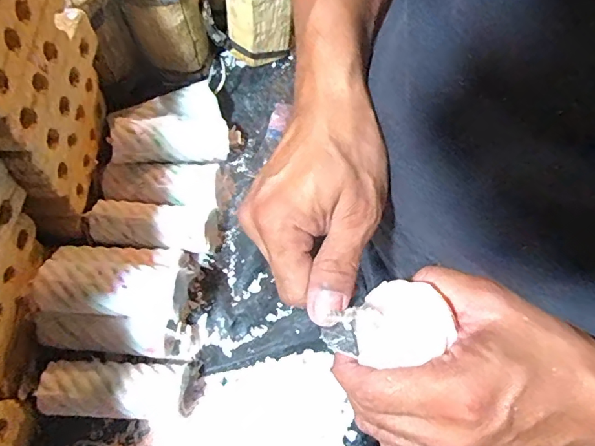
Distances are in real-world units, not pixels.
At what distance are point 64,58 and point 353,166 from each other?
1.145 feet

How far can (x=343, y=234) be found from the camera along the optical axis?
243mm

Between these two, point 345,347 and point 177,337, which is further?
point 177,337

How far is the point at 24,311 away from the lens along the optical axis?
0.483 meters

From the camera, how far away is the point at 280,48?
643 mm

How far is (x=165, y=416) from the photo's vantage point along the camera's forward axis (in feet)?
1.520

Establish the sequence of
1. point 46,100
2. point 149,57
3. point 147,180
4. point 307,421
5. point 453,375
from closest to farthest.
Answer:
point 453,375, point 46,100, point 307,421, point 147,180, point 149,57

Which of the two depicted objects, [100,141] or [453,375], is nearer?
[453,375]

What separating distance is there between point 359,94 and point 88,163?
0.385m

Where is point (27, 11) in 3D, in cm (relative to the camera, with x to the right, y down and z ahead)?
(-22.5, -17.6, 38.5)

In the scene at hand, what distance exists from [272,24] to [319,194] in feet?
1.429

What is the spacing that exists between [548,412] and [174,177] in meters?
0.444

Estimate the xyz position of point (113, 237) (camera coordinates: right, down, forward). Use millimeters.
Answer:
(-209, 17, 525)

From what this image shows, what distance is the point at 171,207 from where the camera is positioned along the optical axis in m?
0.541

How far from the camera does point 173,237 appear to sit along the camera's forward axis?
52.3 cm

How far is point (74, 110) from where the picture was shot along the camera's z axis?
475 millimetres

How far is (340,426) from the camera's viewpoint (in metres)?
0.469

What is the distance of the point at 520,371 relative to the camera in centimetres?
20.3

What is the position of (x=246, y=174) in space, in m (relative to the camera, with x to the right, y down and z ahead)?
(-0.066, -0.062, 0.595)

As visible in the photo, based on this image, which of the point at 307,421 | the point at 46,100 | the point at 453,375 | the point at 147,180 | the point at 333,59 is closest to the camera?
the point at 453,375

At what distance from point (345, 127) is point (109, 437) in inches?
16.37

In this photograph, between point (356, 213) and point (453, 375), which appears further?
point (356, 213)

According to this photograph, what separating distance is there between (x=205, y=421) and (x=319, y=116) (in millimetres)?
360
